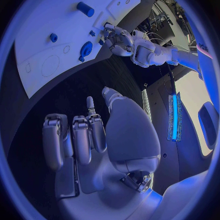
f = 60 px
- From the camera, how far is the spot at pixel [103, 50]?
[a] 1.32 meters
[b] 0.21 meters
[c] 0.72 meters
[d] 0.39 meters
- [d]
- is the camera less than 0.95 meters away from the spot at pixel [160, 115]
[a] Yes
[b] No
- [b]
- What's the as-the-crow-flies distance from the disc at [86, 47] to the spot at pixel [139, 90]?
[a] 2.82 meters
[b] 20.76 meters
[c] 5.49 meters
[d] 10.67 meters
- [a]
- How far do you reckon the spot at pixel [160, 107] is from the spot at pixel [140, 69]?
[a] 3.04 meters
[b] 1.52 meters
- [b]
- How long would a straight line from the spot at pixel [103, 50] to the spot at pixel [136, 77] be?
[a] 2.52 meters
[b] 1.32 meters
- [a]
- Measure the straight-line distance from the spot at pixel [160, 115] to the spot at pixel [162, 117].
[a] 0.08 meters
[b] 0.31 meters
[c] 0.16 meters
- [a]
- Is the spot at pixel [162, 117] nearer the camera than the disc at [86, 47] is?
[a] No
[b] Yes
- [a]
